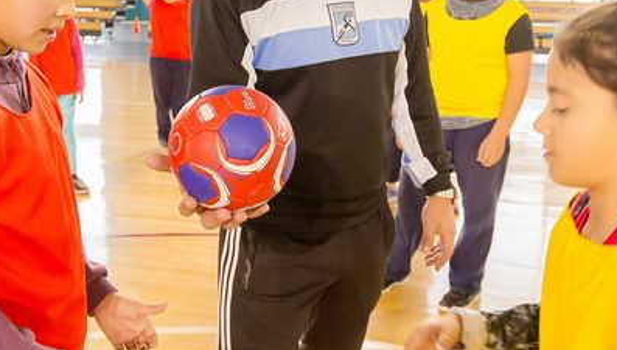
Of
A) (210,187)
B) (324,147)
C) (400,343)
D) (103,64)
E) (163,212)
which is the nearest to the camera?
(210,187)

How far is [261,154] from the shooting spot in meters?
1.40

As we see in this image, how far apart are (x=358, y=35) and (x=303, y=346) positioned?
2.98ft

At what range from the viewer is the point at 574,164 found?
103 centimetres

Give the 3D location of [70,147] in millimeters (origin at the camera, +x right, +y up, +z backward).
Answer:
(-1672, 200, -4788)

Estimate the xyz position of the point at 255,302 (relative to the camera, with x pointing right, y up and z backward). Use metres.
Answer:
(-0.13, -0.31, -1.69)

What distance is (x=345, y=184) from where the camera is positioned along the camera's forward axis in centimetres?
171

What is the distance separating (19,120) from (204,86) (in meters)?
0.54

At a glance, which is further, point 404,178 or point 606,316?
point 404,178

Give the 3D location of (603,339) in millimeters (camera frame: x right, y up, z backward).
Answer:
(406, -225, -953)

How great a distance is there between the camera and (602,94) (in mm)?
973

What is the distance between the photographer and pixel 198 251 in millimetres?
4001

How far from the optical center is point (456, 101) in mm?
3137

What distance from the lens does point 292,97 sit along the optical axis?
163cm

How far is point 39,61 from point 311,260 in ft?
10.4

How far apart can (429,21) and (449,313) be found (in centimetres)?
221

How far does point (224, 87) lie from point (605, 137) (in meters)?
0.79

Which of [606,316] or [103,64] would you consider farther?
[103,64]

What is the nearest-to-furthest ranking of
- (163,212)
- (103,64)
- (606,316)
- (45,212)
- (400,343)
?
1. (606,316)
2. (45,212)
3. (400,343)
4. (163,212)
5. (103,64)

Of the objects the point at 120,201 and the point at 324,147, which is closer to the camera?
the point at 324,147

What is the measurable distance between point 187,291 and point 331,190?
197 cm

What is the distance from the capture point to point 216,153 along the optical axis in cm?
140

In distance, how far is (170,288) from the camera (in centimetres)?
349
